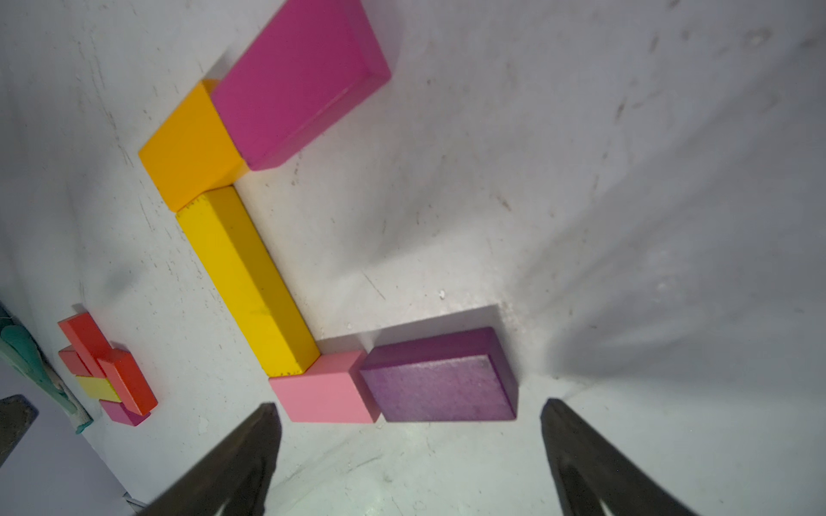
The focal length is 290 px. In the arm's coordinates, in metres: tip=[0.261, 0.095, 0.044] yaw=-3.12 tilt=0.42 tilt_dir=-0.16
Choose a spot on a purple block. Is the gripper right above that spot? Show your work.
Purple block: pixel (437, 379)
Going straight down, the gripper lands at: (429, 375)
Gap right in the picture ~ 0.003 m
Gap up in the picture ~ 0.000 m
Picture right, in the arm's axes = (cos(yaw), sin(yaw)) = (cos(-3.12), sin(-3.12)) = (-1.000, -0.022)
Picture up, in the arm's axes = (-sin(yaw), cos(yaw)) = (0.022, -1.000)
Move = gap right * picture right + gap up * picture up = 0.003 * (-1.000, -0.022) + 0.000 * (0.022, -1.000) = (-0.003, 0.000) m
Goal = tip + move = (0.261, 0.095) + (-0.003, 0.000) = (0.258, 0.095) m
Length of the move = sqrt((-0.003)**2 + 0.000**2) = 0.003 m
Lined up (within 0.02 m)? 0.003 < 0.02, so yes
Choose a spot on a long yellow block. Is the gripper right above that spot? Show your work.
Long yellow block: pixel (213, 219)
Going straight down, the gripper lands at: (429, 375)
Gap right in the picture ~ -0.101 m
Gap up in the picture ~ 0.047 m
Picture right, in the arm's axes = (cos(yaw), sin(yaw)) = (cos(-3.12), sin(-3.12)) = (-1.000, -0.022)
Picture up, in the arm's axes = (-sin(yaw), cos(yaw)) = (0.022, -1.000)
Move = gap right * picture right + gap up * picture up = -0.101 * (-1.000, -0.022) + 0.047 * (0.022, -1.000) = (0.102, -0.045) m
Goal = tip + move = (0.261, 0.095) + (0.102, -0.045) = (0.363, 0.050) m
Length of the move = sqrt(0.102**2 + (-0.045)**2) = 0.111 m
Lined up (within 0.02 m)? 0.111 >= 0.02, so no
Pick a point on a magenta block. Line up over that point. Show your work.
Magenta block: pixel (311, 67)
Going straight down, the gripper lands at: (429, 375)
Gap right in the picture ~ -0.039 m
Gap up in the picture ~ 0.098 m
Picture right, in the arm's axes = (cos(yaw), sin(yaw)) = (cos(-3.12), sin(-3.12)) = (-1.000, -0.022)
Picture up, in the arm's axes = (-sin(yaw), cos(yaw)) = (0.022, -1.000)
Move = gap right * picture right + gap up * picture up = -0.039 * (-1.000, -0.022) + 0.098 * (0.022, -1.000) = (0.041, -0.097) m
Goal = tip + move = (0.261, 0.095) + (0.041, -0.097) = (0.302, -0.002) m
Length of the move = sqrt(0.041**2 + (-0.097)**2) = 0.105 m
Lined up already (within 0.02 m)? 0.105 >= 0.02, so no
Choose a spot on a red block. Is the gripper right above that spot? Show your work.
Red block: pixel (124, 375)
Going straight down, the gripper lands at: (429, 375)
Gap right in the picture ~ -0.291 m
Gap up in the picture ~ -0.116 m
Picture right, in the arm's axes = (cos(yaw), sin(yaw)) = (cos(-3.12), sin(-3.12)) = (-1.000, -0.022)
Picture up, in the arm's axes = (-sin(yaw), cos(yaw)) = (0.022, -1.000)
Move = gap right * picture right + gap up * picture up = -0.291 * (-1.000, -0.022) + (-0.116) * (0.022, -1.000) = (0.288, 0.122) m
Goal = tip + move = (0.261, 0.095) + (0.288, 0.122) = (0.549, 0.217) m
Length of the move = sqrt(0.288**2 + 0.122**2) = 0.313 m
Lined up (within 0.02 m)? 0.313 >= 0.02, so no
